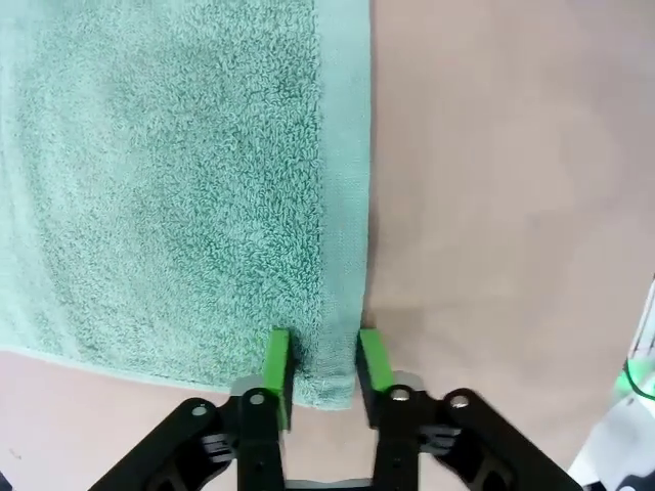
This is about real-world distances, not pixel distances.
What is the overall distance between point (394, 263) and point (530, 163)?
0.066m

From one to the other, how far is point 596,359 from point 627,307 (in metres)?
0.032

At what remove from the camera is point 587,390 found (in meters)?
0.159

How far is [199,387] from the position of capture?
0.563 ft

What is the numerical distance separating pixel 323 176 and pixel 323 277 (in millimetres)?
40

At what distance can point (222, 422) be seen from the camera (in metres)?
0.094

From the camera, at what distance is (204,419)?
0.090 m

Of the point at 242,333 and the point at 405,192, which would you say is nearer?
the point at 405,192

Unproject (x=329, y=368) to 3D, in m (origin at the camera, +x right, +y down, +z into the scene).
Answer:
(0.001, 0.052, 0.161)

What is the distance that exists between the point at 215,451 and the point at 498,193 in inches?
5.09

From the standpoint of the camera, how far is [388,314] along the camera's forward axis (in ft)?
0.489

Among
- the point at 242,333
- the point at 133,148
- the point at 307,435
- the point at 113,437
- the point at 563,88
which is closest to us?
the point at 563,88

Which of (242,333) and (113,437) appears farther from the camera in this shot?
(113,437)

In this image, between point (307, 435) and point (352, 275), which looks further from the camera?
point (307, 435)

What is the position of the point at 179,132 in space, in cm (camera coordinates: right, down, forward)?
(-5.5, -4.6, 12.8)

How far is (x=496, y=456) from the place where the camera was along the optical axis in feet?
0.242

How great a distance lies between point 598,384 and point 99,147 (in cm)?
27.3

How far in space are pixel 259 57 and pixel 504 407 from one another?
0.636ft

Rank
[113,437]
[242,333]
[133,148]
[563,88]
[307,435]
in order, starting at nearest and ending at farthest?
1. [563,88]
2. [133,148]
3. [242,333]
4. [307,435]
5. [113,437]

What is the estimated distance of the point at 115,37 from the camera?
114 millimetres

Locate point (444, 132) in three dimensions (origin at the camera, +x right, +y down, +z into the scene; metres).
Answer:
(0.042, -0.043, 0.122)

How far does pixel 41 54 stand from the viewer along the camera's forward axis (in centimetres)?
11.6

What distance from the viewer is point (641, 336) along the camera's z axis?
0.298m
